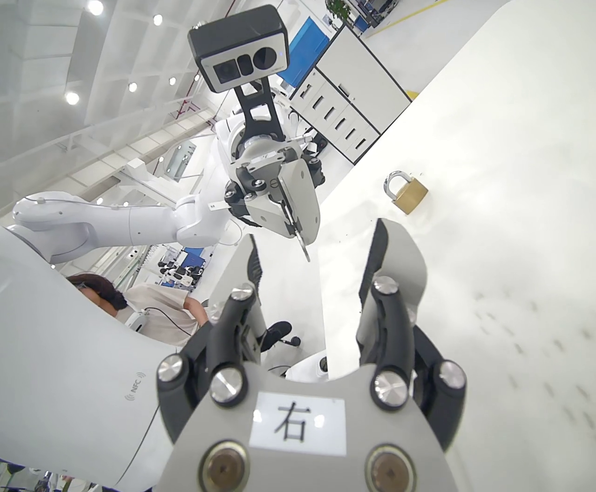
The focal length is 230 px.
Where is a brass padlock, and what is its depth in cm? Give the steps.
Pixel: (410, 195)
Opposite edges: (393, 201), (413, 178)
Size in the image = √((413 − 393)² + (201 − 178)²) = 30 px
Physical size ≈ 4.0 cm
Distance = focal length × physical size ÷ size in the image = 230 × 4.0 ÷ 30 = 30.7 cm
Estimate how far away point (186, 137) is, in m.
5.084
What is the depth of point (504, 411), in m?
0.137
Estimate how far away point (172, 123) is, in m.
5.054
